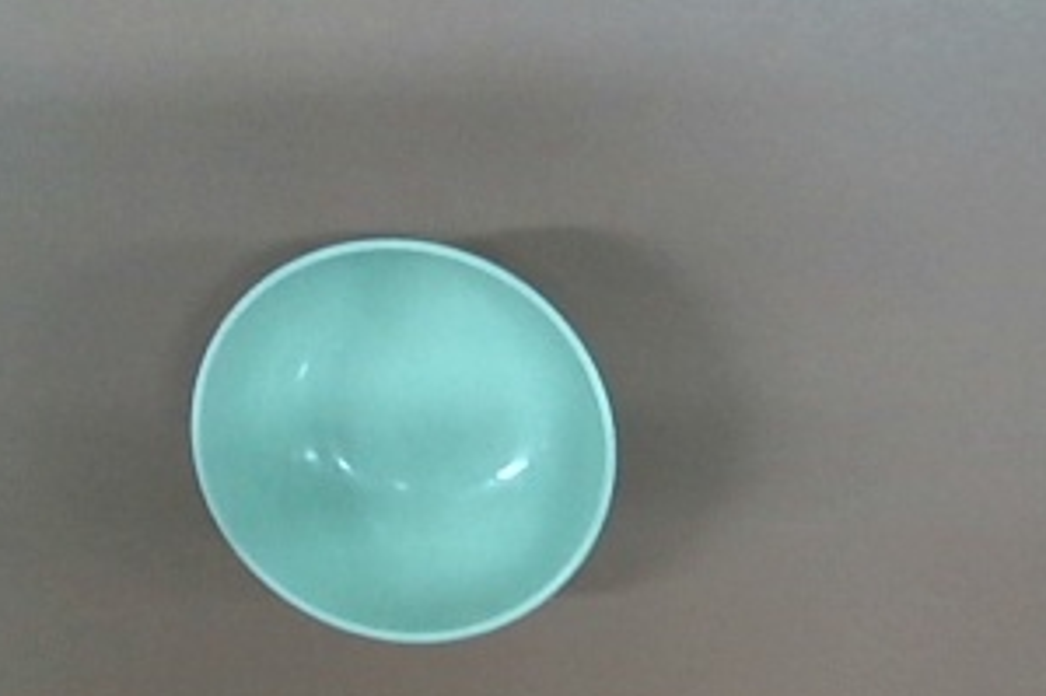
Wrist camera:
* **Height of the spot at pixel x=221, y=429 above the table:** 0.05 metres
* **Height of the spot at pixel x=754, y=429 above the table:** 0.00 metres
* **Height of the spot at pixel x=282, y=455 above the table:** 0.03 metres
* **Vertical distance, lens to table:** 0.46 metres
